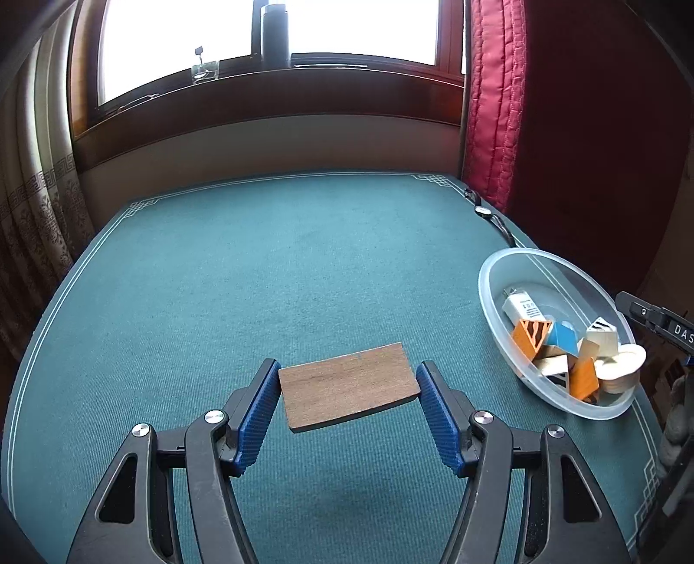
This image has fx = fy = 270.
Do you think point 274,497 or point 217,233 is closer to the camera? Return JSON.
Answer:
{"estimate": "point 274,497"}
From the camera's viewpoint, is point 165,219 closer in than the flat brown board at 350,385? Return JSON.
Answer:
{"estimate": false}
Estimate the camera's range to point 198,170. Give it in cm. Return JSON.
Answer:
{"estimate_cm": 49.5}
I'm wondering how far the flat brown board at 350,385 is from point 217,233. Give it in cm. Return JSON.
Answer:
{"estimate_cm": 31.1}
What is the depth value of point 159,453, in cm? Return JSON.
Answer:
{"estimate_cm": 5.7}
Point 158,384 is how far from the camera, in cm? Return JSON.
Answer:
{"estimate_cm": 16.9}
